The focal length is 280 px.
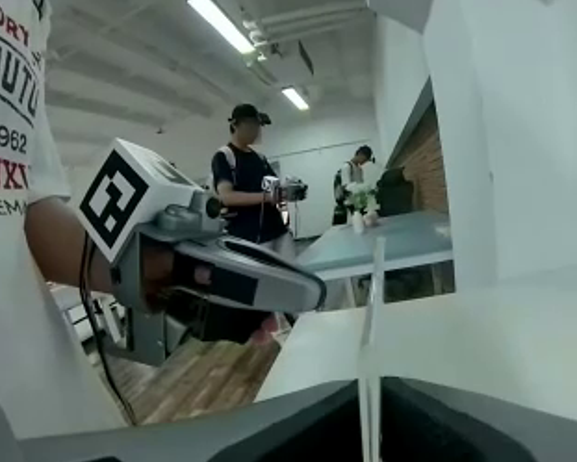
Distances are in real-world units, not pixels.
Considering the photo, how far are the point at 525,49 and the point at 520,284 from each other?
464 mm

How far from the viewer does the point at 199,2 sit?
1.98 m

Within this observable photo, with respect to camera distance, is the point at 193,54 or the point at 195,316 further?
the point at 193,54

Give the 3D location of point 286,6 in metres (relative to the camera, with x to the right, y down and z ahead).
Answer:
(-0.150, -2.103, 2.334)

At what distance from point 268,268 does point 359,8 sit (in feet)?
9.56

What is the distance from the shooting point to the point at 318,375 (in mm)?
353

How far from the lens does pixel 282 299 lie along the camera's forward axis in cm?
20.1

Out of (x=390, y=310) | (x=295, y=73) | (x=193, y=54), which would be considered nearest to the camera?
(x=390, y=310)

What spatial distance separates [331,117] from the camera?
4.29 m

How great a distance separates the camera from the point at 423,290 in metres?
2.06

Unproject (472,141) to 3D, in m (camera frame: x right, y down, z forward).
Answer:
(0.371, -0.196, 0.487)

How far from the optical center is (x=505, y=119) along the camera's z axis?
1.271ft

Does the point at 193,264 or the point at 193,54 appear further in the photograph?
the point at 193,54

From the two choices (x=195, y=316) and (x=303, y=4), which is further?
(x=303, y=4)

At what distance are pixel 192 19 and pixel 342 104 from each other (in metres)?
2.49

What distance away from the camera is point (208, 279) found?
0.20 m

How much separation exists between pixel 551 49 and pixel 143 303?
722mm

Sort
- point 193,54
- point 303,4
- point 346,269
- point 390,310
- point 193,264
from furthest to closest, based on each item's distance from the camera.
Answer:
point 193,54
point 303,4
point 346,269
point 390,310
point 193,264

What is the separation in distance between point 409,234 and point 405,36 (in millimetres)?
1072

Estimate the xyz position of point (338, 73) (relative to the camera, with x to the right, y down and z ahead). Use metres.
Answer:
(0.628, -2.354, 3.867)

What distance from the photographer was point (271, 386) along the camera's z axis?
35.8cm

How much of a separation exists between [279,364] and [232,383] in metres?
1.50

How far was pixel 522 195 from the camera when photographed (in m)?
0.40
